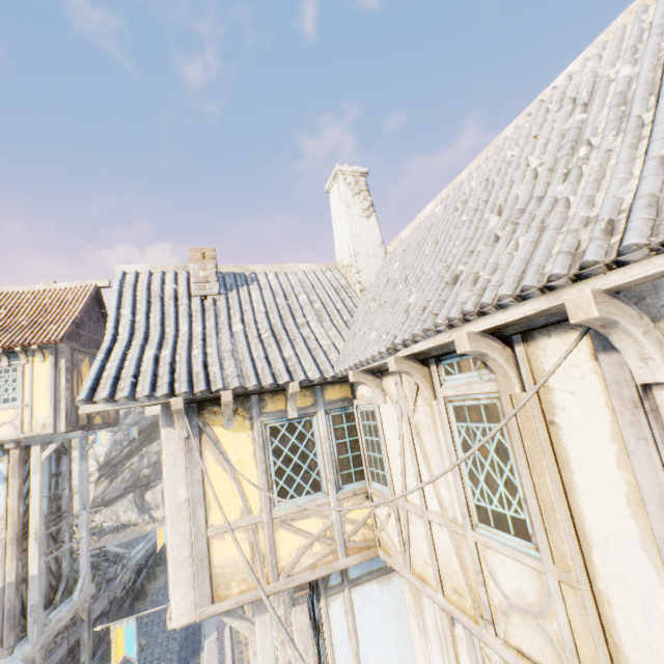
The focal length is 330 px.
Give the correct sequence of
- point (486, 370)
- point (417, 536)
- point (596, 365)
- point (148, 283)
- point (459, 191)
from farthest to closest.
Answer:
point (148, 283) → point (459, 191) → point (417, 536) → point (486, 370) → point (596, 365)

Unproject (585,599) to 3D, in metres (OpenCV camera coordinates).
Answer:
(1.79, 1.89, 2.34)

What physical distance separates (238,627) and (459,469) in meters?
4.46

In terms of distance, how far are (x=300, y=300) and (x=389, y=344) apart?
12.6ft

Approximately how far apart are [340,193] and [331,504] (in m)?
6.99

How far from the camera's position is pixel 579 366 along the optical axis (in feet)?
7.53

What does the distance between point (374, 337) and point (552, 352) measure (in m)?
2.41

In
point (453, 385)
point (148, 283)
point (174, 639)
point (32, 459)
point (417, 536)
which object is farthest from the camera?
point (174, 639)

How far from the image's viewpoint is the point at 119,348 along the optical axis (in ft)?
17.0

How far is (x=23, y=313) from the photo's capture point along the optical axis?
40.8 ft

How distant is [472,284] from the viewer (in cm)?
294

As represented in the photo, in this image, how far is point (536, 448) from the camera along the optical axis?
8.69 feet

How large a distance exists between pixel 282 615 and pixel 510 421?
7.93m

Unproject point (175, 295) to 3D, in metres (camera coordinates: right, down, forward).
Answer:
(-3.13, -0.74, 6.64)

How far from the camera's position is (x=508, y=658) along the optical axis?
3.02 m

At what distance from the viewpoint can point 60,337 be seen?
11.1 m

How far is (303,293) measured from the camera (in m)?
7.47

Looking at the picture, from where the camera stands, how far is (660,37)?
2.74 meters

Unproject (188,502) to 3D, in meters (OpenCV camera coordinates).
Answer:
(-2.07, 2.45, 4.77)

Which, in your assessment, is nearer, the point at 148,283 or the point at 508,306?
the point at 508,306

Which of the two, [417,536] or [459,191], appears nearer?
[417,536]

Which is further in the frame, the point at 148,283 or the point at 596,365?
the point at 148,283

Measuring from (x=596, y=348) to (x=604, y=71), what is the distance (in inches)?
116
